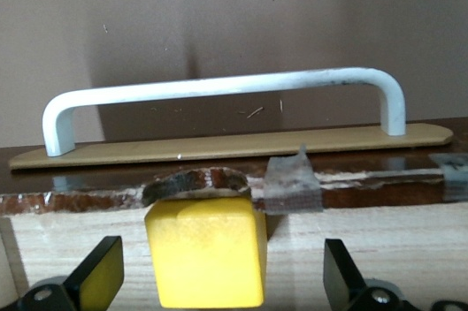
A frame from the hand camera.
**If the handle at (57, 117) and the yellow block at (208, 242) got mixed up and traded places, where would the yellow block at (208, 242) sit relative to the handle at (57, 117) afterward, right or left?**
left

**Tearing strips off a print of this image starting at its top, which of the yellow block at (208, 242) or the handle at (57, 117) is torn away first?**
the handle

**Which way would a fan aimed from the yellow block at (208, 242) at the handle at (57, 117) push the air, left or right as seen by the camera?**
left

